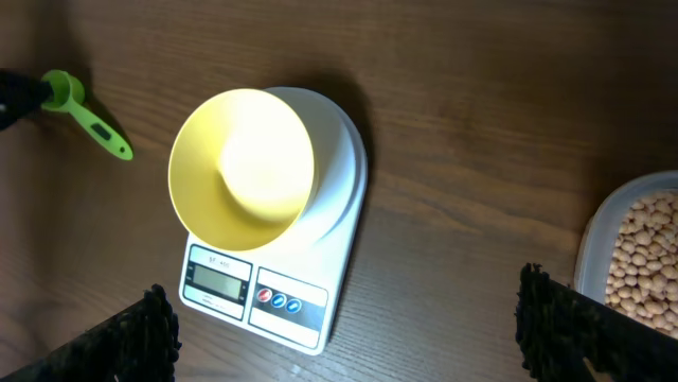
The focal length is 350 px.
If this photo were rotated 180 degrees, which side would the display be on, left or right?
Right
With the picture turned half a revolution, where would the gripper lie relative to the display, left or right?
Left
